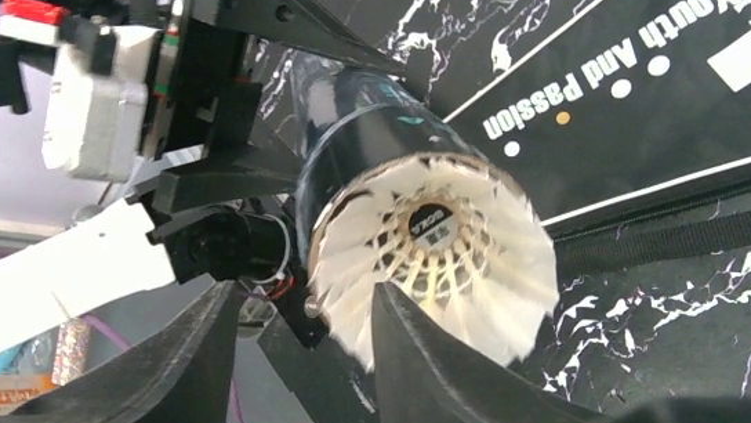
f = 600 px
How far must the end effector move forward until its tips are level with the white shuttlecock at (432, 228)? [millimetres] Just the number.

40

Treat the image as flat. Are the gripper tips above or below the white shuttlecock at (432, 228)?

below

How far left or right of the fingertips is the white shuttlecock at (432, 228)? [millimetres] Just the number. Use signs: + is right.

41

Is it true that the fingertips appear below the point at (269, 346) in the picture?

no

